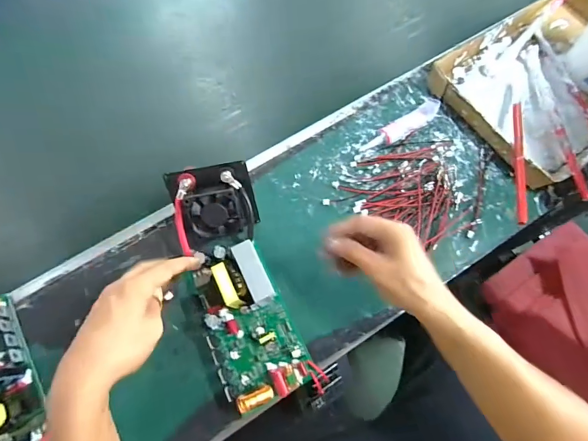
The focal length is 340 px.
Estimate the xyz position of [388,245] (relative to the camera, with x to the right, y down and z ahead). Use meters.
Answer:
(0.091, 0.024, 0.323)

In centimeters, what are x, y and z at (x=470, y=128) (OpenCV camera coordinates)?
(26.1, -13.6, 49.0)

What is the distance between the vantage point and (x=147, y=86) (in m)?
0.900

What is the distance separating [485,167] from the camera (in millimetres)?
473

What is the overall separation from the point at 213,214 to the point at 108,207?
549 millimetres

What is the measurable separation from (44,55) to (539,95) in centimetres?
93.9

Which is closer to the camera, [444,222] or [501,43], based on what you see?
[444,222]

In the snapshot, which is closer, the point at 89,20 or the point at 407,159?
the point at 407,159

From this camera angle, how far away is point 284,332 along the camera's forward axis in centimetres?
40.9

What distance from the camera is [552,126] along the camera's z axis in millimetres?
468

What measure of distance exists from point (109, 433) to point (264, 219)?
10.87 inches

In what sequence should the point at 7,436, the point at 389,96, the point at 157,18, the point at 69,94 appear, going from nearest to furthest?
the point at 7,436 < the point at 389,96 < the point at 69,94 < the point at 157,18

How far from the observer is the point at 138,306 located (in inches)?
12.63

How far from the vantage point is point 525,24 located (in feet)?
1.823

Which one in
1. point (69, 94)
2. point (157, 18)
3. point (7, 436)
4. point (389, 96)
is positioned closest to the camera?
point (7, 436)

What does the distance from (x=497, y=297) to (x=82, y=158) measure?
3.778ft

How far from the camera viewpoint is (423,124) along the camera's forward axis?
486 millimetres

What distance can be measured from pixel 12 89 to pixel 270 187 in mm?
623

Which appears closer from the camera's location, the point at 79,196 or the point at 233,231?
the point at 233,231

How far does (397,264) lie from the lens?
31.4cm

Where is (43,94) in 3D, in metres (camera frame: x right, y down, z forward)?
(-0.523, -0.265, 0.745)

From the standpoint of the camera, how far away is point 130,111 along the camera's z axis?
2.865 ft

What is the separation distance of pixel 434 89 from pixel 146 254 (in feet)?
1.577
